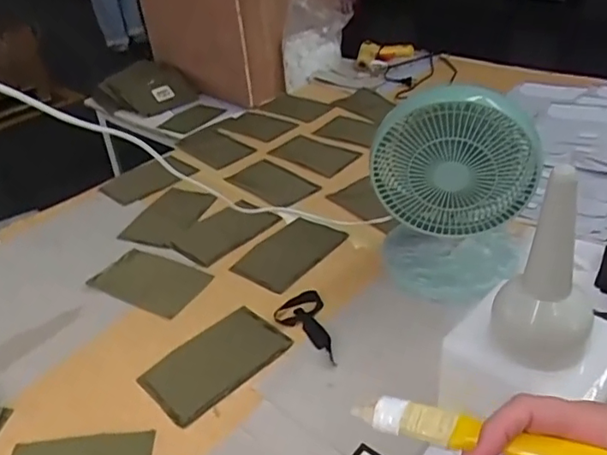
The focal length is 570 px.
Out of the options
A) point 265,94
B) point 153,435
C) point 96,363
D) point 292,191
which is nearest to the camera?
point 153,435

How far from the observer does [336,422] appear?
2.210 feet

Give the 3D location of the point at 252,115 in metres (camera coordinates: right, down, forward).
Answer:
(-0.125, -0.272, 1.381)

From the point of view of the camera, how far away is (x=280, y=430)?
0.68m

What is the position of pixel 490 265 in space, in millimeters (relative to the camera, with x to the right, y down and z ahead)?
(278, 57, 848)

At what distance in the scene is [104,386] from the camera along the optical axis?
758 millimetres

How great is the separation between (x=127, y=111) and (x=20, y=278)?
65.3cm

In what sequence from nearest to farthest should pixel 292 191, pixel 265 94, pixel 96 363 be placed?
1. pixel 96 363
2. pixel 292 191
3. pixel 265 94

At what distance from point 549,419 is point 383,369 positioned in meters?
0.39

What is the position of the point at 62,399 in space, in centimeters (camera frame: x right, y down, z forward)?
(-31.8, 22.7, 74.6)

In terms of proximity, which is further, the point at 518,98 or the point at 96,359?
the point at 518,98

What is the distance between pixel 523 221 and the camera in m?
0.92

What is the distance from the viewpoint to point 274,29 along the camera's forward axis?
1.38 m

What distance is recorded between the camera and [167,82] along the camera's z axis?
1.64m

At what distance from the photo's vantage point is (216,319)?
2.855 ft

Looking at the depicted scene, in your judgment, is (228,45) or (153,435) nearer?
(153,435)

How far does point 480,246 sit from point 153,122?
38.93 inches

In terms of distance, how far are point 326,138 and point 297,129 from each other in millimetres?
70

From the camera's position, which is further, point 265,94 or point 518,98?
point 265,94

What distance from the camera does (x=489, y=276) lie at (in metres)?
0.84

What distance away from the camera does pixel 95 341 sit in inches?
32.20

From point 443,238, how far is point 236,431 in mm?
391

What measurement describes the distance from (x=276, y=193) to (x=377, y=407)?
839 mm
